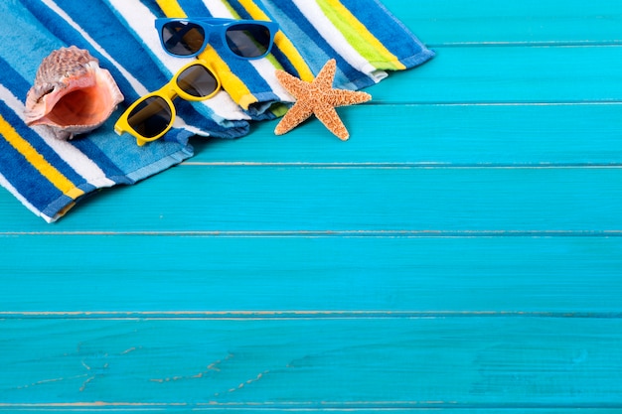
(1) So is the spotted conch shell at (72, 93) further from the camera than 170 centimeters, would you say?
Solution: No
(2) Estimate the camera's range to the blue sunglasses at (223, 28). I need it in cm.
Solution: 114.0
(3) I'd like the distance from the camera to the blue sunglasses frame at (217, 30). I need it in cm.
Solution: 114.1
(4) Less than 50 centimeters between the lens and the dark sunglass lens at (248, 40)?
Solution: No
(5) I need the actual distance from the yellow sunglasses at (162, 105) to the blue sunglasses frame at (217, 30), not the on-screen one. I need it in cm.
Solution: 12.0
